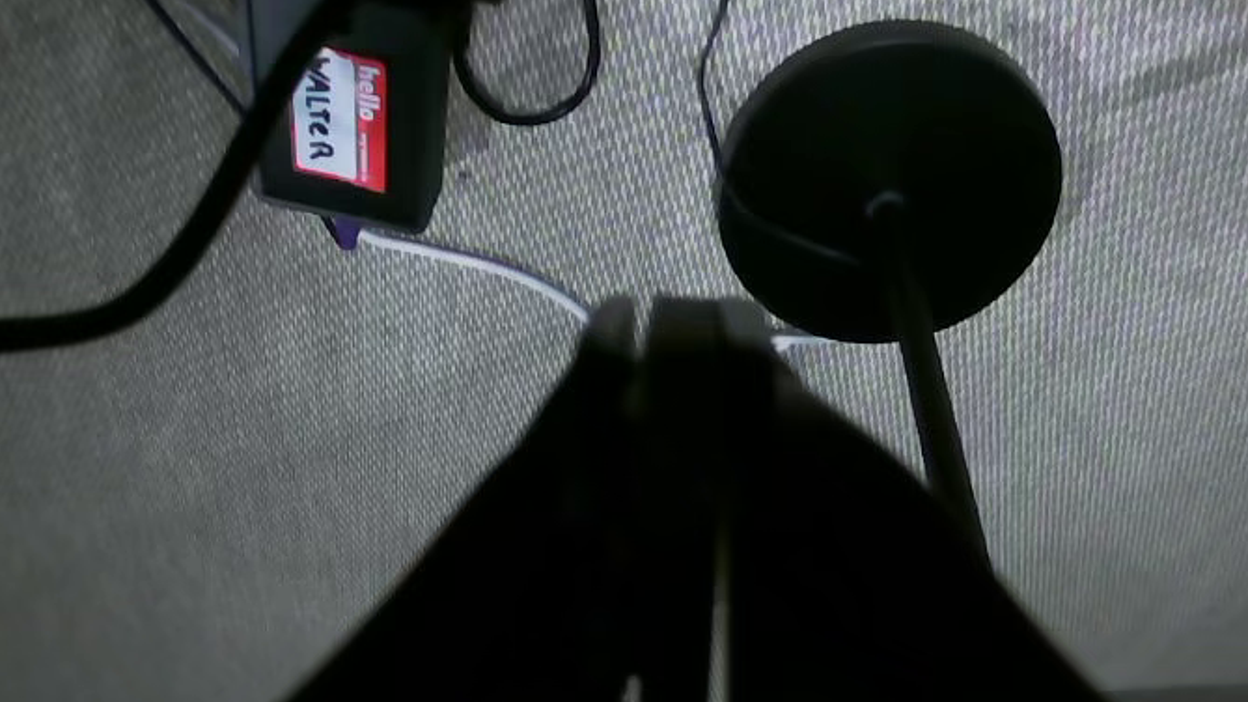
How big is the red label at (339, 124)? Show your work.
Real size ~ 6.9 cm
Edges: (338, 182), (341, 52)
Size in pixels = sqrt((341 - 338)**2 + (182 - 52)**2) = 130 px
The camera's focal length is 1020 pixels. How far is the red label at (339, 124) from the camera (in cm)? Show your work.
Depth = focal length * real size / size in pixels = 1020 * 6.9 / 130 = 54.1 cm
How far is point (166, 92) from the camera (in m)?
0.606
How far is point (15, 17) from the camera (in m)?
0.573
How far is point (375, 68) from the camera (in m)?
0.511
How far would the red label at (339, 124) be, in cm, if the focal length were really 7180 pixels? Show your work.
Depth = focal length * real size / size in pixels = 7180 * 6.9 / 130 = 381.1 cm
